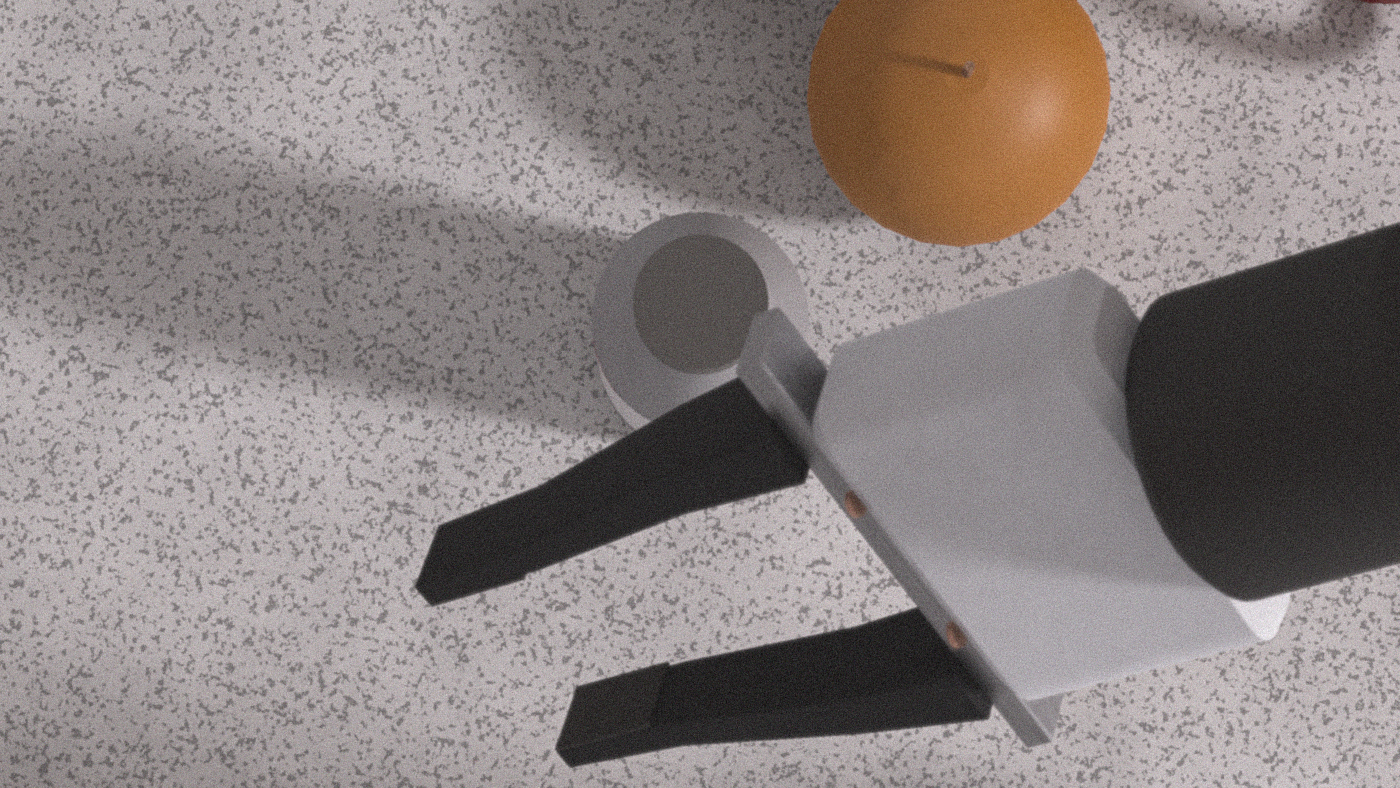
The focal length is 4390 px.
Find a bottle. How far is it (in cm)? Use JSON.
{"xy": [686, 309], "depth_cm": 96.7}
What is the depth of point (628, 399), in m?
1.005
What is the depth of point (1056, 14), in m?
1.046
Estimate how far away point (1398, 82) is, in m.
1.103
